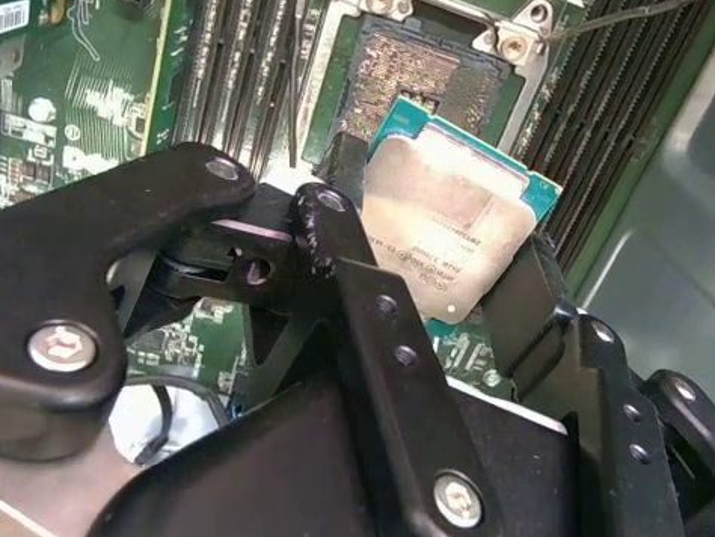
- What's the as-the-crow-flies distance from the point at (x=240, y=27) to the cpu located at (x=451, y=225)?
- Somewhere around 0.104 m.
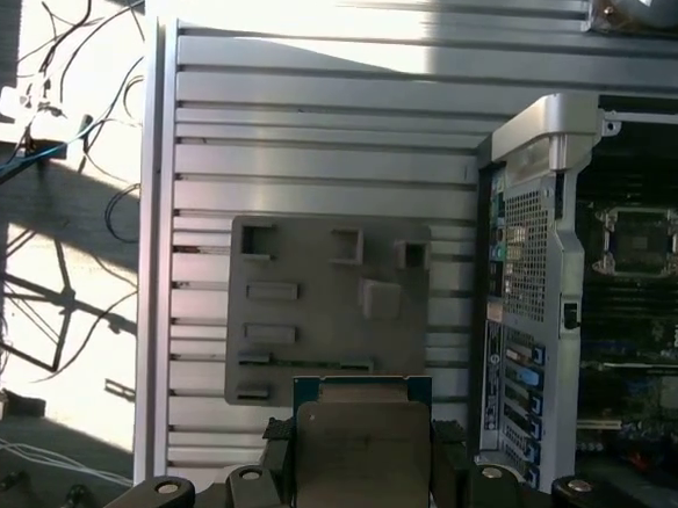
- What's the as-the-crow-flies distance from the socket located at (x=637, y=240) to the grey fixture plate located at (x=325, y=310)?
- Somewhere around 0.349 m.
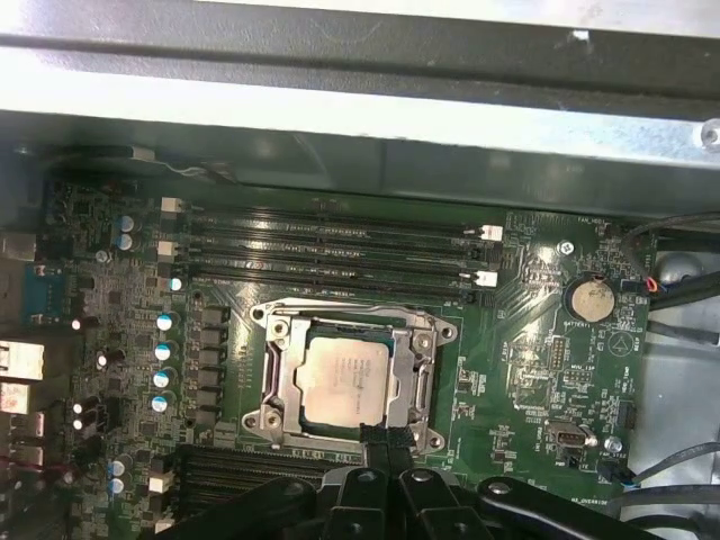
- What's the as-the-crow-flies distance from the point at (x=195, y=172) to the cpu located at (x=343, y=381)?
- Somewhere around 0.122 m.
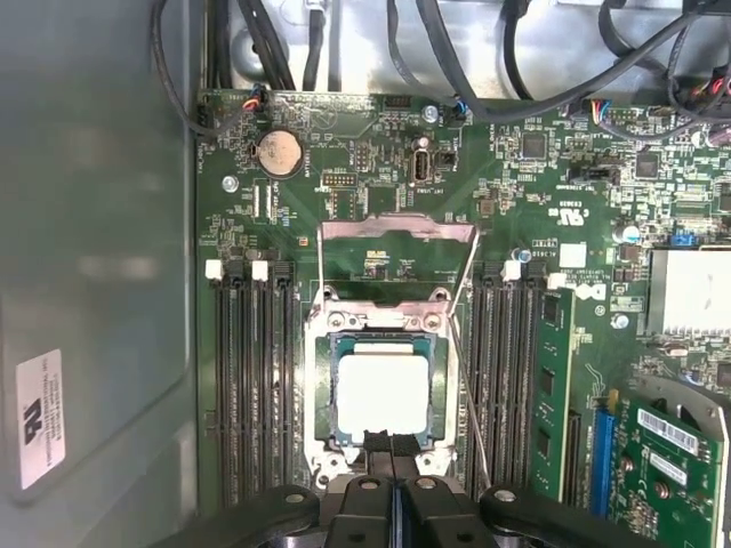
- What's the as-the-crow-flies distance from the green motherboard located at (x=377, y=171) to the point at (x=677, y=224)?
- Somewhere around 0.156 m.
